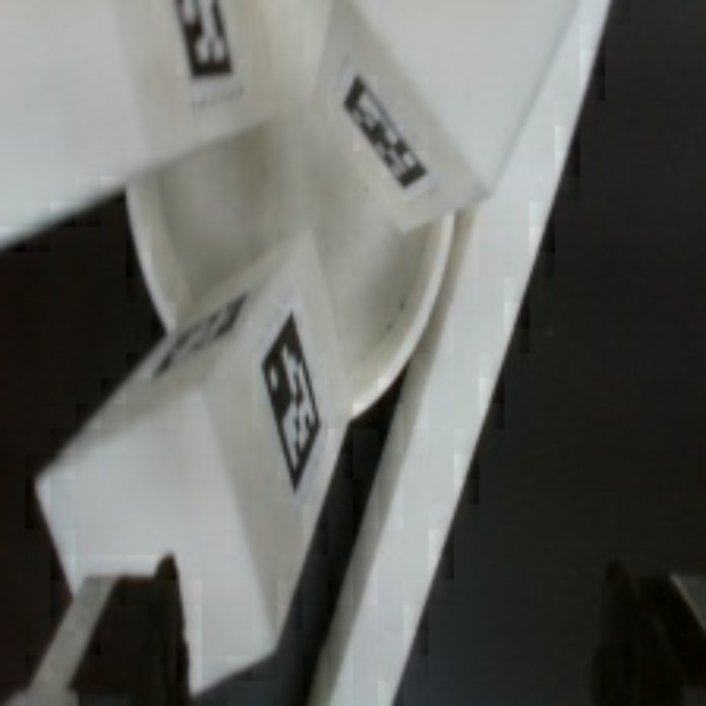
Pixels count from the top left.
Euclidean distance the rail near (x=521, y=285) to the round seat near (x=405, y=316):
3.9 cm
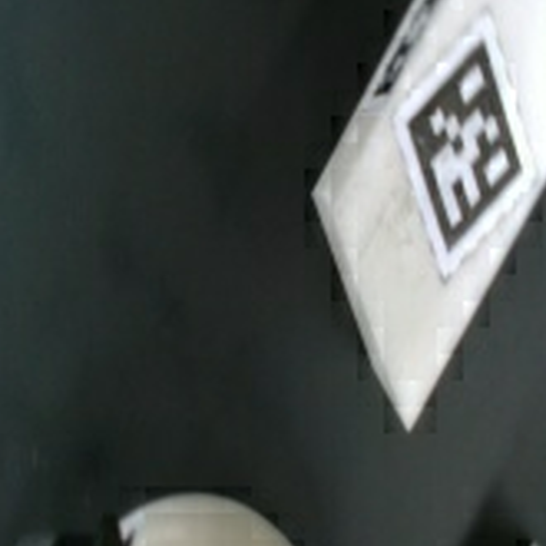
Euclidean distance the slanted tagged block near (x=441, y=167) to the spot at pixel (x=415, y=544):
7.7 cm
